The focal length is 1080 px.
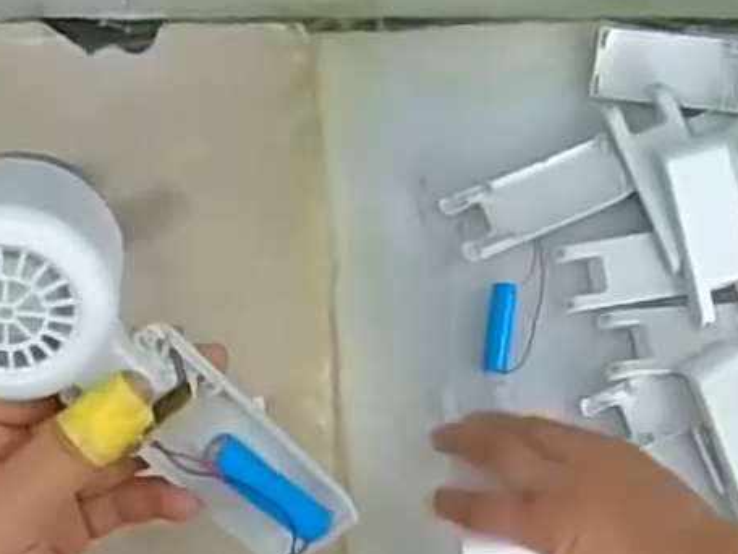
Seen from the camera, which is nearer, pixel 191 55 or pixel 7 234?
pixel 7 234

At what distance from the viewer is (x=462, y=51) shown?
2.011 feet

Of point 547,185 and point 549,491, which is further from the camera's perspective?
point 547,185

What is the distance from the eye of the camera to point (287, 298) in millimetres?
600

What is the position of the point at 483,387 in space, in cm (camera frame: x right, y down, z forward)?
(6.2, 6.0, 58.7)

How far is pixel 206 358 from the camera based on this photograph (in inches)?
13.66

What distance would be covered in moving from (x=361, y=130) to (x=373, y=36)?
53 mm

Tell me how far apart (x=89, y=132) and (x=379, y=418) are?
0.224m

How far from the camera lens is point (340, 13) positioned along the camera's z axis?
620 mm

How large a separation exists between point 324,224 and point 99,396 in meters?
0.300

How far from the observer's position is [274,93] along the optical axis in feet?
2.017

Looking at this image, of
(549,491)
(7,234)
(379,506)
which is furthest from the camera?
(379,506)

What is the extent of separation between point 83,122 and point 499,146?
0.230 metres

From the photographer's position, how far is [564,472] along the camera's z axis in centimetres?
49.9

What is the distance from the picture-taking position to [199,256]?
60.5cm

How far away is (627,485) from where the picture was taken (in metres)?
0.493

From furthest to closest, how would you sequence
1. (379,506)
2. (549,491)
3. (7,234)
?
1. (379,506)
2. (549,491)
3. (7,234)

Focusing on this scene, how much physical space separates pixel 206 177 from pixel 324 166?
0.066 m

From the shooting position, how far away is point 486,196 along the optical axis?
605 mm

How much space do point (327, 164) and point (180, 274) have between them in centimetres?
10.2

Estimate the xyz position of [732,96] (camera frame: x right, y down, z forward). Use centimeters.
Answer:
(20.0, -9.9, 60.3)

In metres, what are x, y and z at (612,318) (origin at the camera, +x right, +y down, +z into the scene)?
(0.136, 0.023, 0.604)

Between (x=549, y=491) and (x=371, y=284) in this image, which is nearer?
(x=549, y=491)
